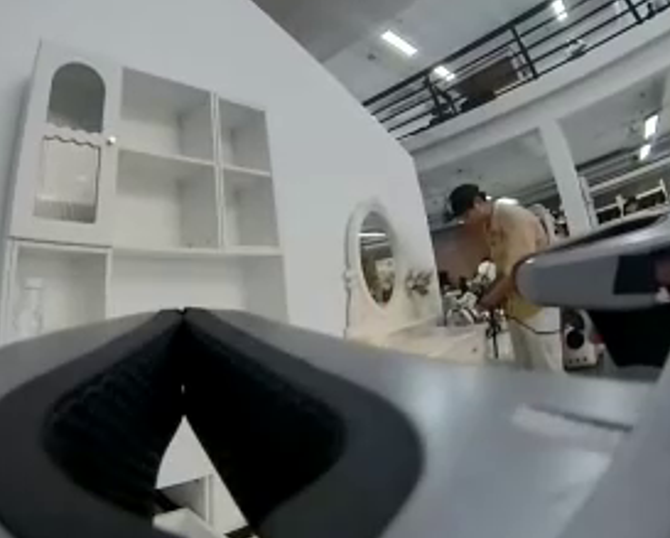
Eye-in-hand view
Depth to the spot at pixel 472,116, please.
approximately 16.2 feet

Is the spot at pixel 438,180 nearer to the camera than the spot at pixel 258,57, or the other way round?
the spot at pixel 258,57

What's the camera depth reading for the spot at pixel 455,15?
approximately 17.7 feet

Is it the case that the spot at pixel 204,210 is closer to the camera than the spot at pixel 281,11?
yes

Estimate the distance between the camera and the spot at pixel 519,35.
approximately 14.8 feet

